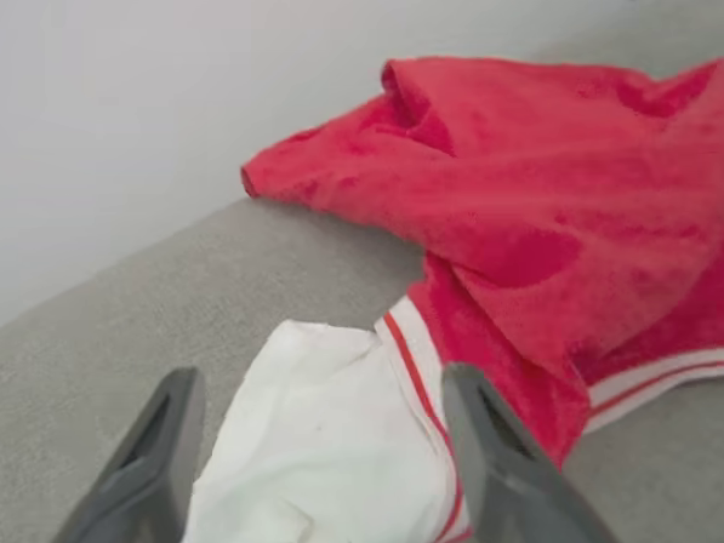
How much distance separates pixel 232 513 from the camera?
0.200m

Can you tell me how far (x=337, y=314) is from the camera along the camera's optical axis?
0.304 m

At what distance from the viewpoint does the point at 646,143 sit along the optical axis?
281 millimetres

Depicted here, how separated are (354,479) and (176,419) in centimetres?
12.0

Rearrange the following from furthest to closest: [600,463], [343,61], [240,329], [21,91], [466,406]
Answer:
[343,61] → [21,91] → [240,329] → [600,463] → [466,406]

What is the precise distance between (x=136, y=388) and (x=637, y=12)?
0.479m

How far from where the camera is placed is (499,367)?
0.725ft

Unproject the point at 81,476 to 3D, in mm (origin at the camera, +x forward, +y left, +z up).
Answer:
(265, 129, -94)

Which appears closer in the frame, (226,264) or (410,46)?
(226,264)

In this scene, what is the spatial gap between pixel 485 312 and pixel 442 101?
196 mm

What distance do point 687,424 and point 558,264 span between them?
3.02 inches

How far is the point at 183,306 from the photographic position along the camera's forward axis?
343 mm

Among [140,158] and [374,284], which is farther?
[140,158]

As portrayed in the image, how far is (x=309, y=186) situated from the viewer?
0.363 m

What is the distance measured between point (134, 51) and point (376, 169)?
24.5 cm

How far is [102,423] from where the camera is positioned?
28.7cm

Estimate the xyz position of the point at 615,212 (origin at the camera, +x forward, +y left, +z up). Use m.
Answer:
(0.230, -0.094, 0.022)

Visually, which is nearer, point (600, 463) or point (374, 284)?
point (600, 463)

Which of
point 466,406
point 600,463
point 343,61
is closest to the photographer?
point 466,406

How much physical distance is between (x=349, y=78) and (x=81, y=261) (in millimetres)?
295

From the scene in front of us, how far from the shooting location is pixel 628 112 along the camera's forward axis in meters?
0.364

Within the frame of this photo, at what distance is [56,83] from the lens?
0.432m

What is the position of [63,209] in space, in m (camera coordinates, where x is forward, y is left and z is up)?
(0.474, 0.241, 0.051)
